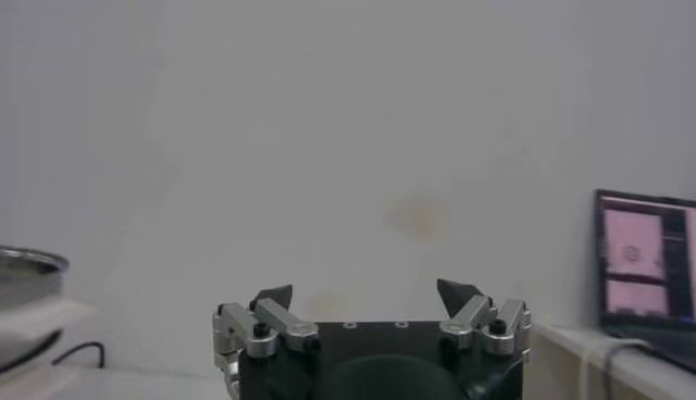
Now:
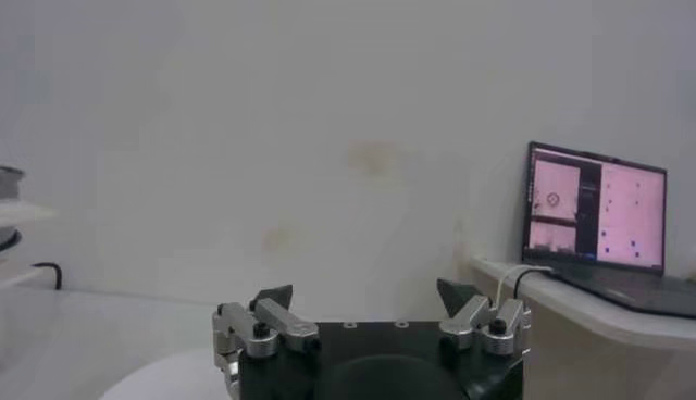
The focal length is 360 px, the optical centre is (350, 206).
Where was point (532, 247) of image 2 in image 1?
[613, 311]
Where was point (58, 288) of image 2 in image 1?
[101, 367]
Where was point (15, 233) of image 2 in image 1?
[56, 330]
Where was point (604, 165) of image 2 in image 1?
[688, 211]
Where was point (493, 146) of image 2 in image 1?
[553, 197]
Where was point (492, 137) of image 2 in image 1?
[551, 187]
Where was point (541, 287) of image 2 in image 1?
[640, 372]
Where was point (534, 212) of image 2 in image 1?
[610, 270]
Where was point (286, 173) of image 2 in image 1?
[330, 238]
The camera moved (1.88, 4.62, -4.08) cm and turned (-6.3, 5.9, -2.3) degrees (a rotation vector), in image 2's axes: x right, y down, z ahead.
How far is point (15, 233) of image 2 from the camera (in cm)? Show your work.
Match in image 1: (56, 330)
Lens distortion: small
With the camera's turn undone = (56, 330) rotated by (6.3, -5.9, 2.3) degrees = (-5, 284)
Parallax in y = 284 - 233 = 51 px
Pixels from centre = 284 - 206 = 78 px
Depth = (focal length × move down - pixels from centre × move ahead) / parallax = (360 × 4.62 - 78 × (-4.08)) / 51 = (1663.2 - (-318.24)) / 51 = 1981.44 / 51 = 38.9 cm
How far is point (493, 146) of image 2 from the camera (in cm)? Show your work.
Match in image 1: (553, 197)
Lens distortion: small
With the camera's turn undone = (553, 197) rotated by (6.3, -5.9, 2.3) degrees = (509, 166)
Parallax in y = 166 - 146 = 20 px
Pixels from centre = 166 - 206 = -40 px
Depth = (focal length × move down - pixels from centre × move ahead) / parallax = (360 × 4.62 - (-40) × (-4.08)) / 20 = (1663.2 - 163.2) / 20 = 1500 / 20 = 75.0 cm
